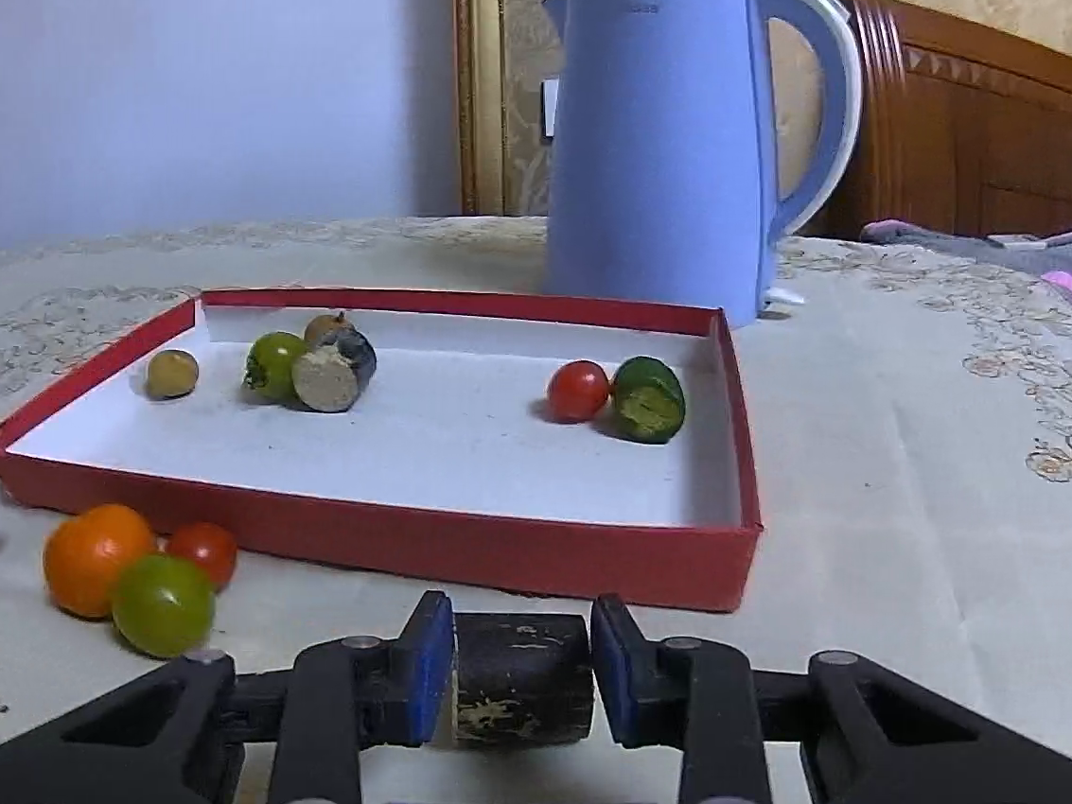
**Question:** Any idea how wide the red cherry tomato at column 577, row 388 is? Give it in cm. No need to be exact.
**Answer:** around 3 cm

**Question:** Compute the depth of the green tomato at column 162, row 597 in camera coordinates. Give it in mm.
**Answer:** around 187 mm

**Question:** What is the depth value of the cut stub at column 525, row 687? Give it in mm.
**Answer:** around 132 mm

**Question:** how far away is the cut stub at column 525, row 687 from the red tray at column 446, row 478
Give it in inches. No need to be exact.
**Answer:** around 6 in

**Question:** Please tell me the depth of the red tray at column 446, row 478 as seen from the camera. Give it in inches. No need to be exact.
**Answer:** around 11 in

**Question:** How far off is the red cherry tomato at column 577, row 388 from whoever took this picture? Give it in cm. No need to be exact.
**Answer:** around 31 cm

